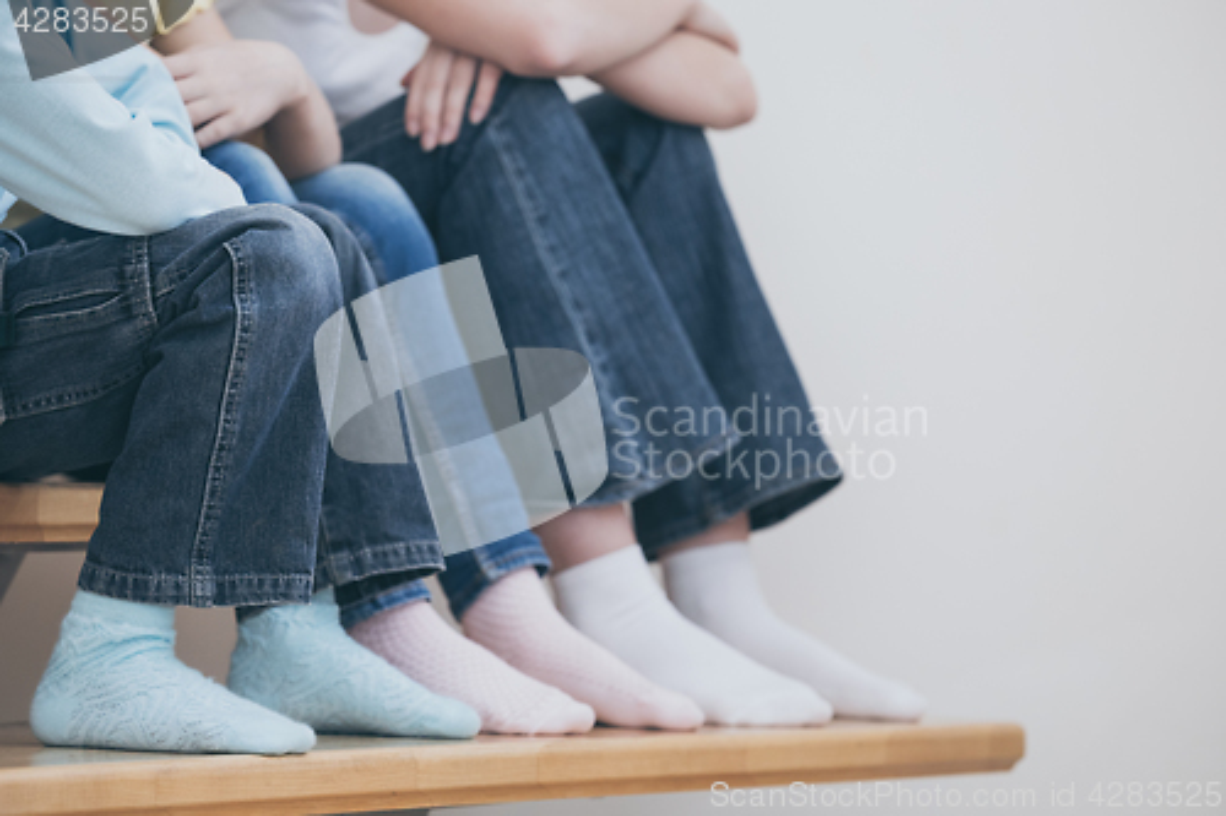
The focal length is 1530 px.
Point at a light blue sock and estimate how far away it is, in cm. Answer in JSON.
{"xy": [145, 689], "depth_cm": 91.0}
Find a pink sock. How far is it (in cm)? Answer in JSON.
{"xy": [469, 672], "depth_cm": 106.1}
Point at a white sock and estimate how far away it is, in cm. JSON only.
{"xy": [677, 645], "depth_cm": 117.9}
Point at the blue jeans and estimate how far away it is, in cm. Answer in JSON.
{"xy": [624, 297], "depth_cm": 122.5}
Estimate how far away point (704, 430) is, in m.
1.201
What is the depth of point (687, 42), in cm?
137.0
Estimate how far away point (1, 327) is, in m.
0.922
